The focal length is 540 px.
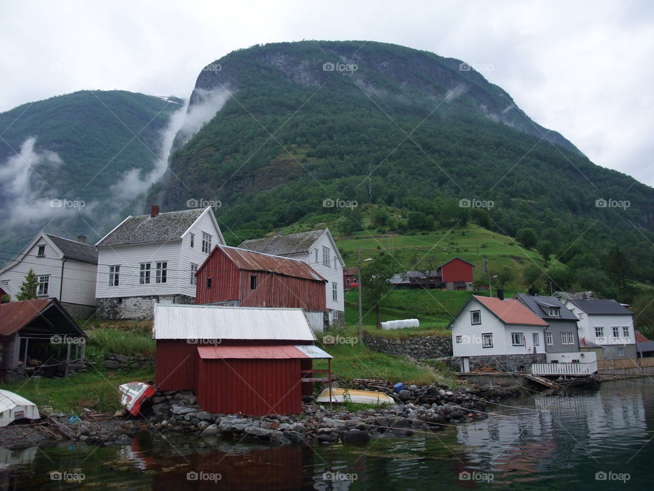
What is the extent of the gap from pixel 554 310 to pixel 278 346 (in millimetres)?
38169

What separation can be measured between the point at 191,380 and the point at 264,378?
170 inches

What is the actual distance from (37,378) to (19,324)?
3029 millimetres

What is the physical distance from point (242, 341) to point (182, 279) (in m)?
15.3

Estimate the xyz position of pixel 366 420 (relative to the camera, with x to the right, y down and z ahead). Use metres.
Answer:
(1.91, 8.36, 25.66)

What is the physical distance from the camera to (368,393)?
30.2 meters

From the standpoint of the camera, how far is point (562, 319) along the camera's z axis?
56781mm

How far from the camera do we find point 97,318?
43.1m

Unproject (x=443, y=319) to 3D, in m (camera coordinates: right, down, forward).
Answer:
(14.25, 9.02, 65.44)

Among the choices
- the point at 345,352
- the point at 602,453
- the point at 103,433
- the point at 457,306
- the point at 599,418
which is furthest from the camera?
the point at 457,306

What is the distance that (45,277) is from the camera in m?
43.6

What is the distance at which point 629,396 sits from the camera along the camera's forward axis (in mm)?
37781

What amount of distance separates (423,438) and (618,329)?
5337cm

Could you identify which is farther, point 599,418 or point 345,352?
point 345,352

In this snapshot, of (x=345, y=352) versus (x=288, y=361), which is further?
(x=345, y=352)

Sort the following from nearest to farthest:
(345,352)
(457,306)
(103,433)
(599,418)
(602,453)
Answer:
(602,453), (103,433), (599,418), (345,352), (457,306)

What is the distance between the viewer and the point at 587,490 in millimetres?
15172

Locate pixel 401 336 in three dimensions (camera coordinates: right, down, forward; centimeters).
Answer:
(675, 823, 4856)

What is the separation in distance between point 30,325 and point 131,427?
382 inches

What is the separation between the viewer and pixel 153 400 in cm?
2734

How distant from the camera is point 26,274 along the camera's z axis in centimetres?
4478

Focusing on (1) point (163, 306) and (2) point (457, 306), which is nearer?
(1) point (163, 306)

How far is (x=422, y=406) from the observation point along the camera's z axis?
29.7 meters
